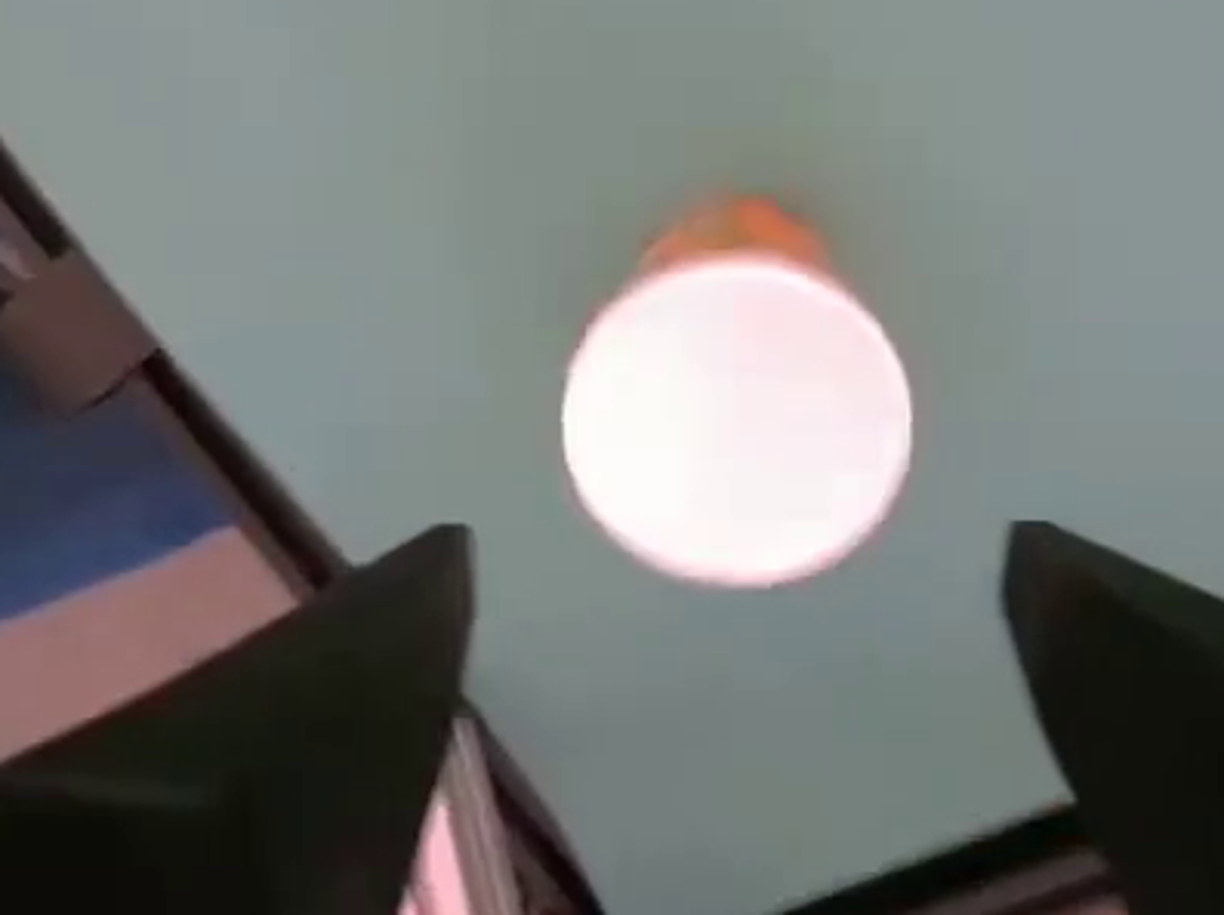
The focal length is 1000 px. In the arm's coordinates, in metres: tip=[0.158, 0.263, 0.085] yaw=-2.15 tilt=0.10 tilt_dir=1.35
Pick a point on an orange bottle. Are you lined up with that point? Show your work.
Orange bottle: at (735, 411)
Where the gripper would land: (736, 487)
Error right in the picture ~ -0.001 m
Error up in the picture ~ 0.010 m
Picture right, in the arm's axes = (cos(yaw), sin(yaw)) = (cos(-2.15), sin(-2.15)) = (-0.547, -0.837)
Picture up, in the arm's axes = (-sin(yaw), cos(yaw)) = (0.837, -0.547)
Move = error right * picture right + error up * picture up = -0.001 * (-0.547, -0.837) + 0.010 * (0.837, -0.547) = (0.009, -0.005) m
New position = tip + move = (0.158, 0.263) + (0.009, -0.005) = (0.167, 0.258) m
Distance to move = sqrt(0.009**2 + (-0.005)**2) = 0.010 m
Lined up (within 0.02 m)? 0.010 < 0.02, so yes
